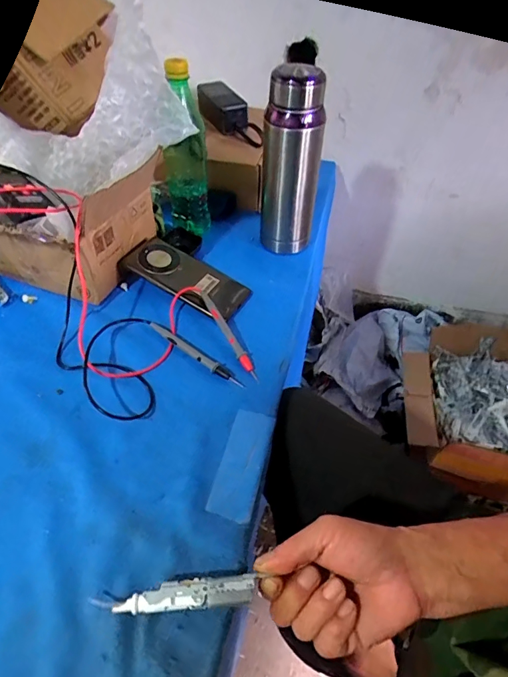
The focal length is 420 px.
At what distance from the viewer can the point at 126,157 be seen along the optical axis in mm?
476

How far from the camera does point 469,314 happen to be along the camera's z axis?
3.513ft

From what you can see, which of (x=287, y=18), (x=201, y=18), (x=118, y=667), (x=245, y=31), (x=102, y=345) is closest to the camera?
(x=118, y=667)

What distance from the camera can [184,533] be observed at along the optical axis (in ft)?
1.19

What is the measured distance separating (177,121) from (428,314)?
0.79 meters

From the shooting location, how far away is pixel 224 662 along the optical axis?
308 mm

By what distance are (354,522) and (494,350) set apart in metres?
0.86

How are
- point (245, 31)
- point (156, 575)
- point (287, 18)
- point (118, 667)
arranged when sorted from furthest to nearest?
1. point (245, 31)
2. point (287, 18)
3. point (156, 575)
4. point (118, 667)

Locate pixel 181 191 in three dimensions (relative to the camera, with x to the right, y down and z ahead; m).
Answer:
(-0.108, -0.221, 0.630)

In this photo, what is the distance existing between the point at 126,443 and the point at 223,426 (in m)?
0.10

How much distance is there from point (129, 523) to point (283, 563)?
139 millimetres

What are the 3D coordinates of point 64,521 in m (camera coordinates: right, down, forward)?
(-0.166, 0.160, 0.368)

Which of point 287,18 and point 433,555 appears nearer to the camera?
point 433,555

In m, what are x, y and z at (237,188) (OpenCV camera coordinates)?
(-0.029, -0.252, 0.707)

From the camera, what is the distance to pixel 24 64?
24.23 inches

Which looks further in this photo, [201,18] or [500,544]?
[201,18]

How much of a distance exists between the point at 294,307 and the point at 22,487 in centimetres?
38.0

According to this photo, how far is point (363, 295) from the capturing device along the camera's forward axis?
110.5cm

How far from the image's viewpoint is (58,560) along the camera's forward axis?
347 millimetres

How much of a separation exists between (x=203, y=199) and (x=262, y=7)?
0.49 metres

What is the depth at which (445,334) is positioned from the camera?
102.1 centimetres

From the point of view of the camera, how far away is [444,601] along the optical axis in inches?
12.40
